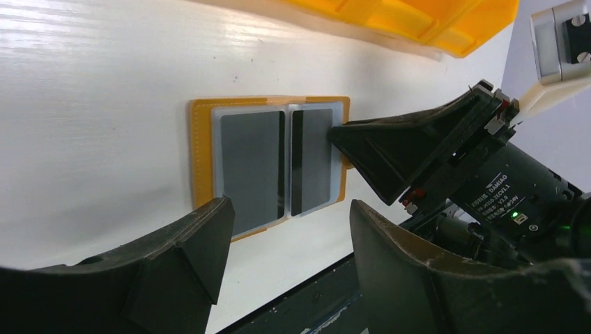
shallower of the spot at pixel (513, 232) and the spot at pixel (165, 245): the spot at pixel (165, 245)
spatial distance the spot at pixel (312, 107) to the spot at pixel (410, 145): 80 mm
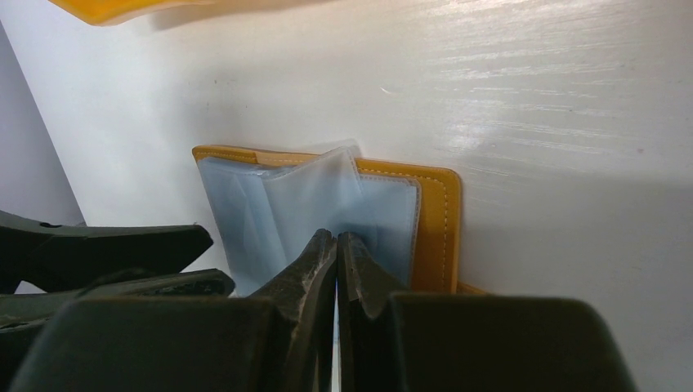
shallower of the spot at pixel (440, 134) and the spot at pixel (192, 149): the spot at pixel (440, 134)
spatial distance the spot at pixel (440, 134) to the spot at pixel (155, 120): 216 mm
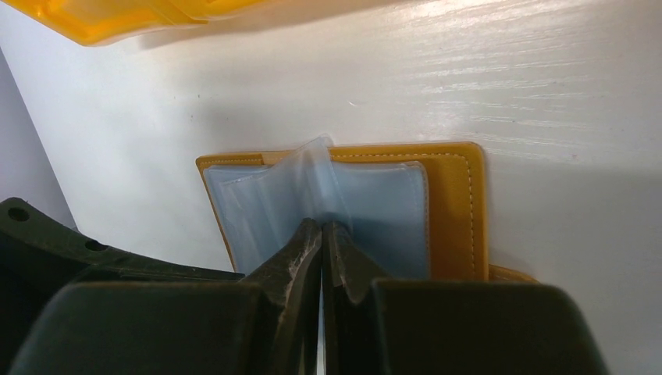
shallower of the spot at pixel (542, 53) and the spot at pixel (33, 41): the spot at pixel (542, 53)
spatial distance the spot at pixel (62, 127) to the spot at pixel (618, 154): 512 mm
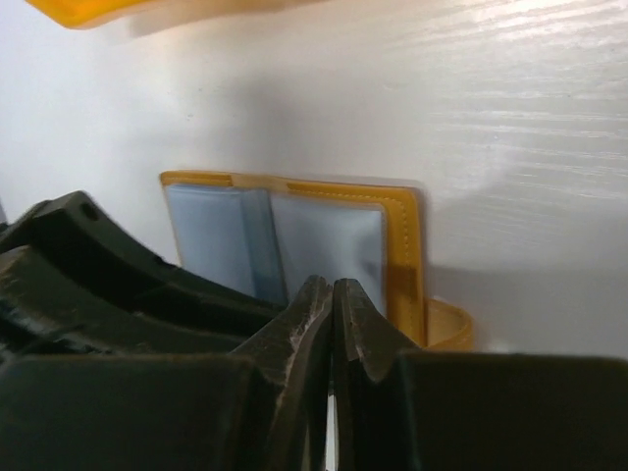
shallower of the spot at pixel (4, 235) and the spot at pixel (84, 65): the spot at pixel (4, 235)
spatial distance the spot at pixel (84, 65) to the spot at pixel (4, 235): 182 mm
